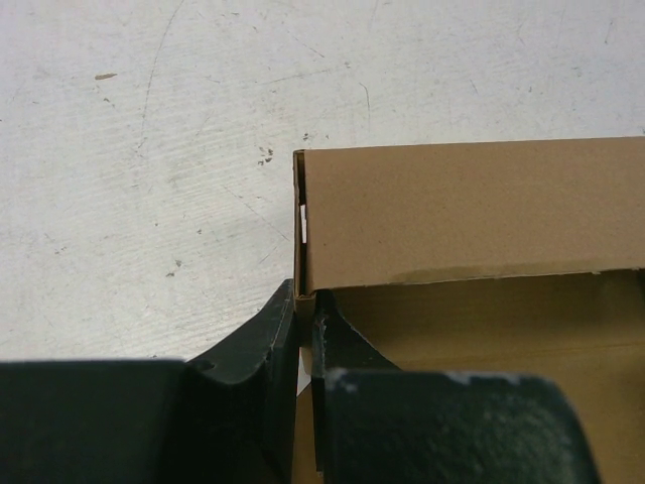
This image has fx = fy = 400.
Which lies at a shorter distance from the camera: the spot at (262, 387) or the spot at (20, 71)?
Answer: The spot at (262, 387), by the look of it.
how much further is the spot at (496, 216) than the spot at (563, 445) from the cam
Measure in centimeters.
Answer: It's 8.5 cm farther away.
Find the distance between the spot at (449, 348) and the camera. Measure in centimeters.
Answer: The depth is 19.0 cm.
Which is closer: the spot at (374, 15), the spot at (235, 214)?
Answer: The spot at (235, 214) is nearer.
